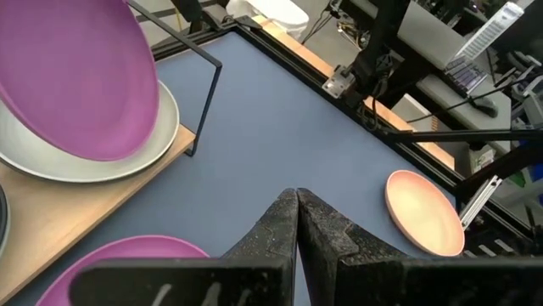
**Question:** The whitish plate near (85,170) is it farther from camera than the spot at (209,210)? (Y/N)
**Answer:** N

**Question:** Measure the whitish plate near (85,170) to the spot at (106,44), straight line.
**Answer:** 14.3cm

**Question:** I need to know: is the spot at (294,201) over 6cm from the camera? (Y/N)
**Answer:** Y

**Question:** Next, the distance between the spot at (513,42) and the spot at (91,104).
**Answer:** 509.1cm

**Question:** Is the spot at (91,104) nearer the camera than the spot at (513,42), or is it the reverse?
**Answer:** The spot at (91,104)

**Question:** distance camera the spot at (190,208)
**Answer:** 38.7cm

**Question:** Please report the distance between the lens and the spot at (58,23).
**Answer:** 26.3cm

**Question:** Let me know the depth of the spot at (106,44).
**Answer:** 31.0cm

